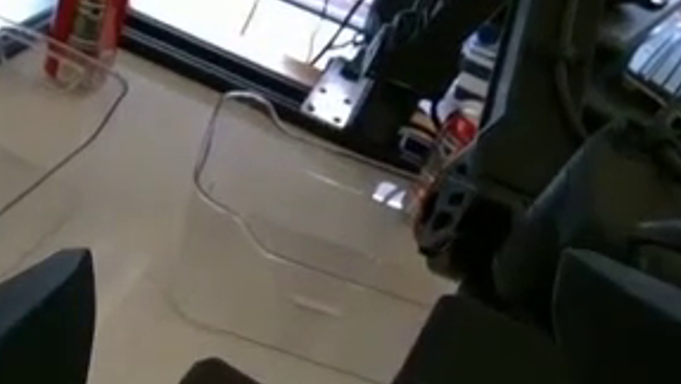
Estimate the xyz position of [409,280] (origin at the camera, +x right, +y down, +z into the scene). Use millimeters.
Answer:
(55, 74, 668)

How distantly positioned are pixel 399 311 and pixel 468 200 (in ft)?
0.963

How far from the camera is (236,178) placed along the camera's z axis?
0.692 m

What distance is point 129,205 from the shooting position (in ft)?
1.978

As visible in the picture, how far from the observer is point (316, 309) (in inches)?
23.23

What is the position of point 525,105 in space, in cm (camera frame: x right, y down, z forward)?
(8.9, -4.3, 38.9)

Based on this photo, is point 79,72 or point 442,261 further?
point 79,72

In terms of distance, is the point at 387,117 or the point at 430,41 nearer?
the point at 430,41

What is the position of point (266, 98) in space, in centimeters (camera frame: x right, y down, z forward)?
(-8.2, -10.3, 83.7)

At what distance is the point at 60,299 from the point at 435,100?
28.13 inches

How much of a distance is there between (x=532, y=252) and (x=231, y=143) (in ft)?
1.594

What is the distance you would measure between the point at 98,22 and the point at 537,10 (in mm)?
411

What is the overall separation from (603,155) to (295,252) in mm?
381

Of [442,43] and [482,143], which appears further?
[442,43]

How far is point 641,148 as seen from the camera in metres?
0.298

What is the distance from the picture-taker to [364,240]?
2.262 ft

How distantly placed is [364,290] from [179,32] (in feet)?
1.351

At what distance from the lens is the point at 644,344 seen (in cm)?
9.1

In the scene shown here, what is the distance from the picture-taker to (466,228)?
0.346m

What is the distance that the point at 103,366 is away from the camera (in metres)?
0.468

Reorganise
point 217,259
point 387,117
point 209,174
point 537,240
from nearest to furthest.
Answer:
point 537,240
point 217,259
point 209,174
point 387,117

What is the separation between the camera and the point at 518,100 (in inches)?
15.34

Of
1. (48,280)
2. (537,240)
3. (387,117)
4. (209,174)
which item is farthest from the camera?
(387,117)
